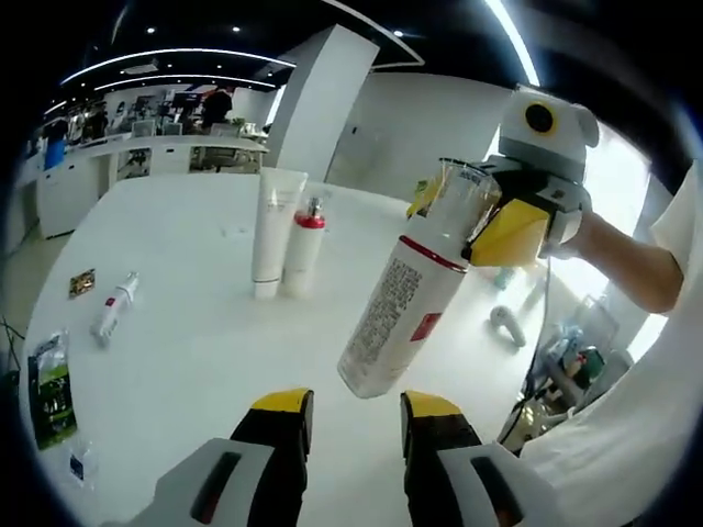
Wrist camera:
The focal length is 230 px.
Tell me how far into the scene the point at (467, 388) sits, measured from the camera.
Estimated at 32.0cm.
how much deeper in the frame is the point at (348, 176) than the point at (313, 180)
That's about 45.6cm.
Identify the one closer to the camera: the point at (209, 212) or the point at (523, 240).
Should be the point at (523, 240).
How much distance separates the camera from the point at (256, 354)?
Close to 24.9cm.
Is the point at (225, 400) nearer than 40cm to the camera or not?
Yep.
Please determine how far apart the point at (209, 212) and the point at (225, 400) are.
About 48.5cm apart.
